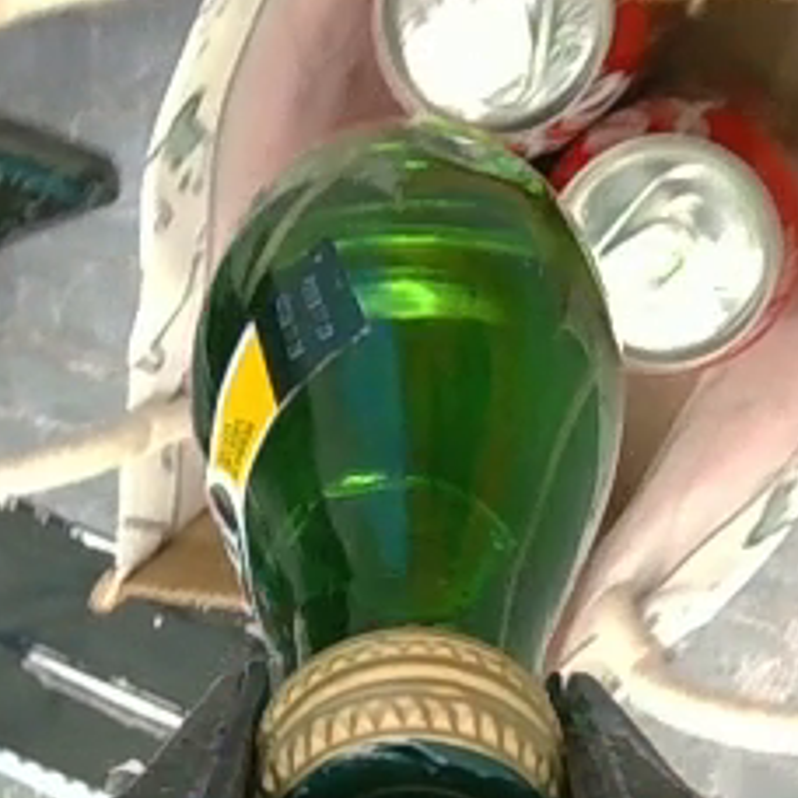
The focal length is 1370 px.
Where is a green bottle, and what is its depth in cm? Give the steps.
Pixel: (407, 362)
Endpoints: (232, 549), (586, 549)
Apparent size = 586 - 232 = 354 px
Physical size ≈ 4.3 cm
Distance = focal length * physical size / apparent size = 1370 * 4.3 / 354 = 16.6 cm
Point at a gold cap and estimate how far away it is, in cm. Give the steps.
Pixel: (400, 684)
Endpoints: (266, 716), (553, 713)
Apparent size = sqrt((553 - 266)^2 + (716 - 713)^2) = 287 px
Physical size ≈ 2.7 cm
Distance = focal length * physical size / apparent size = 1370 * 2.7 / 287 = 12.9 cm
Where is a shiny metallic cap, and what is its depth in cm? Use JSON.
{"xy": [491, 19], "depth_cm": 30.4}
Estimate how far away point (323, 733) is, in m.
0.123
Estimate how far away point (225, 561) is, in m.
0.356
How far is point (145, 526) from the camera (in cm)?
34.5
